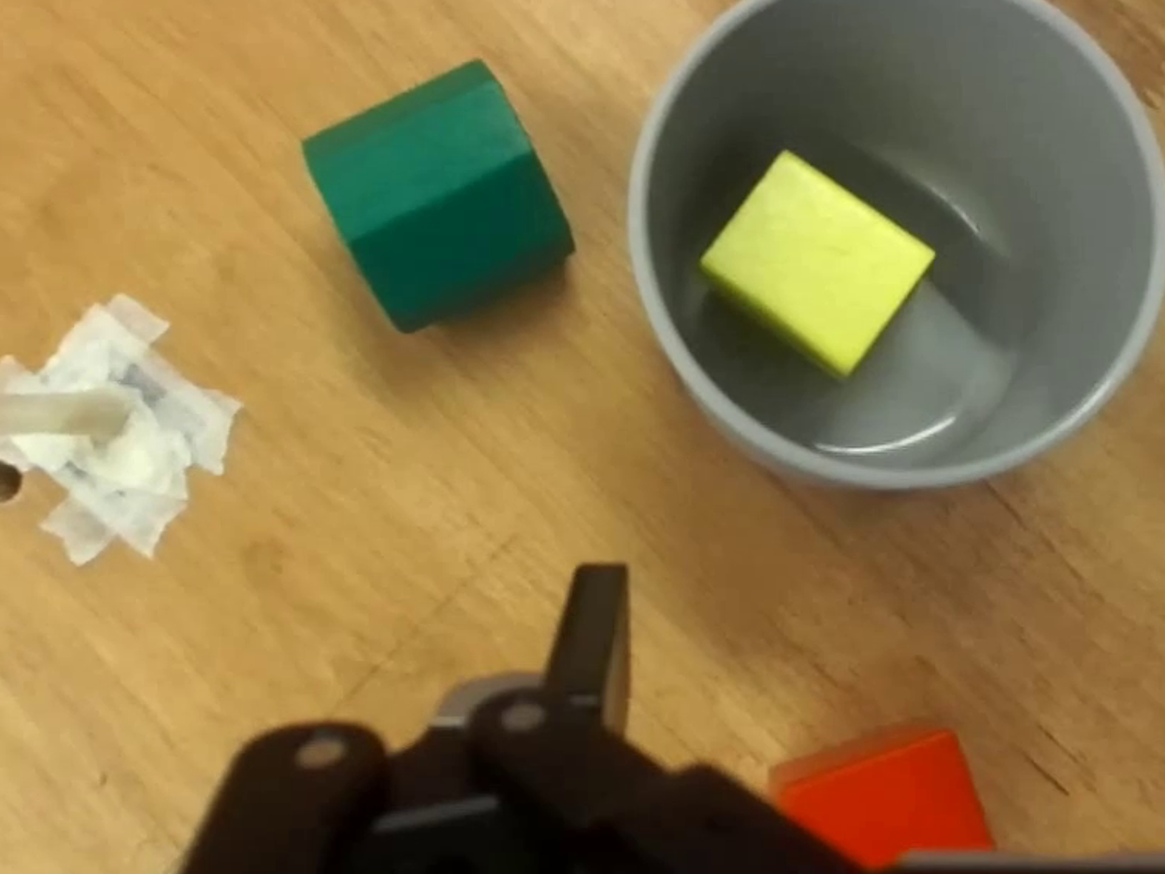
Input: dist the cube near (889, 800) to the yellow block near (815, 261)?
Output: 9.4 cm
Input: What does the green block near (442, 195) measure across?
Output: 3.6 cm
